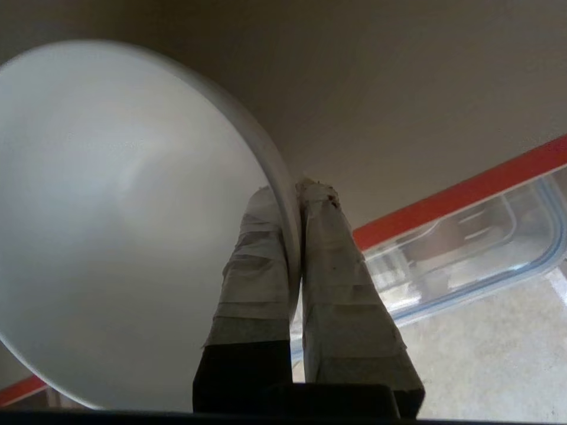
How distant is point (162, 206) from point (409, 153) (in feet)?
0.34

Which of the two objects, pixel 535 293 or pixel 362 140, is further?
pixel 535 293

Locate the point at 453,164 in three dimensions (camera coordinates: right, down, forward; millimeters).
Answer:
(65, -18, 148)

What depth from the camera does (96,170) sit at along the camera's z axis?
5.96 inches

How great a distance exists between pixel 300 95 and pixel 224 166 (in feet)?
0.16

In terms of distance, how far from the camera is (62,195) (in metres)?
0.15

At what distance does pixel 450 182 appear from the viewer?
0.15 metres

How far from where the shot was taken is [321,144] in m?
0.17

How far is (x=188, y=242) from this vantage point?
163mm

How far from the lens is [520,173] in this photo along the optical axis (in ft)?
0.47

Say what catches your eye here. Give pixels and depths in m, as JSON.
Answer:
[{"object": "small glossy white round bowl", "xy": [104, 224], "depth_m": 0.161}]

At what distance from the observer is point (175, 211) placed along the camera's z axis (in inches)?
6.35

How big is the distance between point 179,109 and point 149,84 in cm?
1.4

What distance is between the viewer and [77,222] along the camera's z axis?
0.510 feet

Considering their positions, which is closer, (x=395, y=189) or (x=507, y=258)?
(x=395, y=189)

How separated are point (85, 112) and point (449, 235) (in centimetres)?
30.2

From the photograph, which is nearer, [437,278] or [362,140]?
[362,140]

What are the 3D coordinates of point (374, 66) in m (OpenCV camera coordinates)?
(0.037, -0.060, 0.157)
